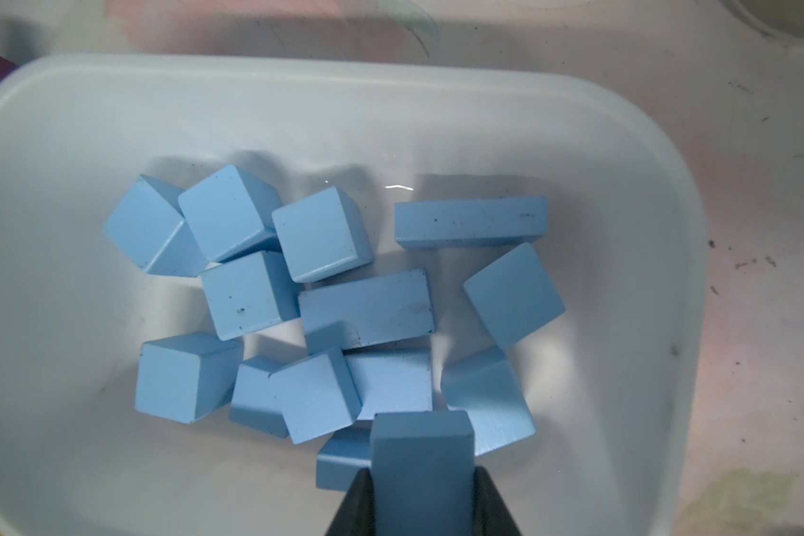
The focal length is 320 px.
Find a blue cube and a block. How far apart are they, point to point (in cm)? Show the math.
Blue cube: at (186, 371), depth ≈ 14.4 cm
Block: at (422, 444), depth ≈ 8.3 cm
Difference in the image plane ≈ 10.4 cm
Depth difference = 14.4 − 8.3 = 6.1 cm
Total distance = √(difference in the image plane² + depth difference²) = √(10.4² + 6.1²) = 12.1 cm
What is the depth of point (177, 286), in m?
0.175
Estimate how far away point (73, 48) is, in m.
0.180
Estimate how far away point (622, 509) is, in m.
0.108
